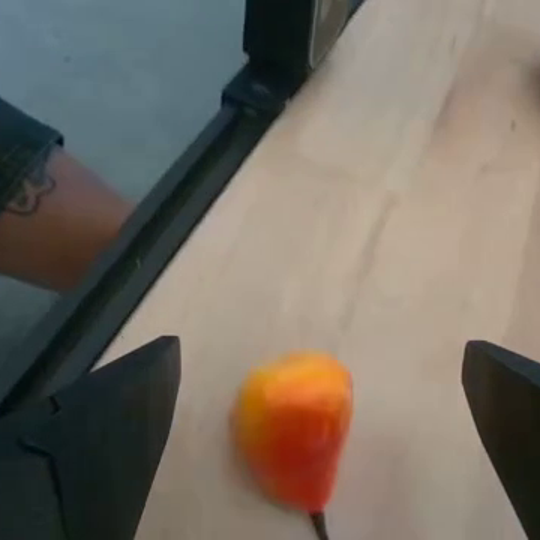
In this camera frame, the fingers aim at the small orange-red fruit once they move down.
